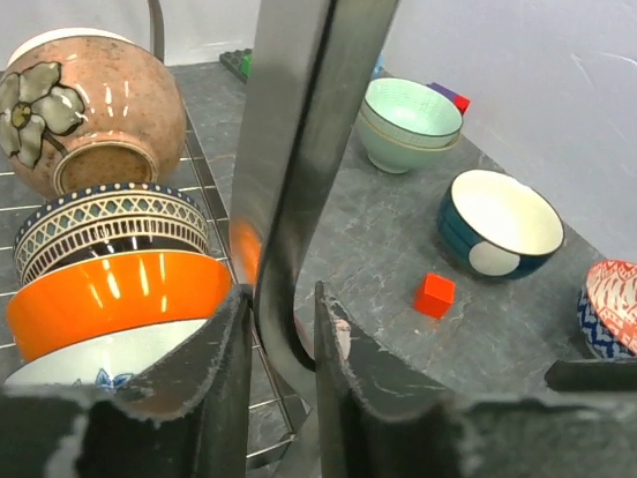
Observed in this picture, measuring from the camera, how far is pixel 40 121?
28.7cm

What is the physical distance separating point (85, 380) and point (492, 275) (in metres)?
0.363

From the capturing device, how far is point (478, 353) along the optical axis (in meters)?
0.427

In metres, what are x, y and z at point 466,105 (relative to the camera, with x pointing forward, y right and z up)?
(0.669, 0.195, 0.177)

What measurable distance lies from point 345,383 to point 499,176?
472mm

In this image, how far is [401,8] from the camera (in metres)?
0.747

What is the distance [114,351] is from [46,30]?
47.9cm

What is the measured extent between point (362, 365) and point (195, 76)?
588 millimetres

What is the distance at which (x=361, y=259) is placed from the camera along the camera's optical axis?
466 millimetres

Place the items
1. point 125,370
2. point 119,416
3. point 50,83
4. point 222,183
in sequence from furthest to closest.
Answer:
point 222,183
point 50,83
point 125,370
point 119,416

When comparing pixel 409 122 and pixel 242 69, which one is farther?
pixel 242 69

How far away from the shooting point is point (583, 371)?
23.4 centimetres

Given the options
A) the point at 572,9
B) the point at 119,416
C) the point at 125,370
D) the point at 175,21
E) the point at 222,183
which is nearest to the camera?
the point at 119,416

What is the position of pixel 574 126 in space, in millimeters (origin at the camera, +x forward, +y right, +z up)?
(593, 296, 131)

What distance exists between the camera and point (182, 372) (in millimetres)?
83

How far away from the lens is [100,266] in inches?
9.02

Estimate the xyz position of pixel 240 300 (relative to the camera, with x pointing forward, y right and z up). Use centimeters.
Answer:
(12.3, -1.9, -1.5)

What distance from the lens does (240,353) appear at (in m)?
0.091

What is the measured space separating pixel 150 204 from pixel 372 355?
0.652 ft

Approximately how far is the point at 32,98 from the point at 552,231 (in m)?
0.433

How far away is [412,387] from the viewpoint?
7.4 centimetres

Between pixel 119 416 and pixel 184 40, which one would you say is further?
pixel 184 40

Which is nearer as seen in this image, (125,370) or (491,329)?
(125,370)
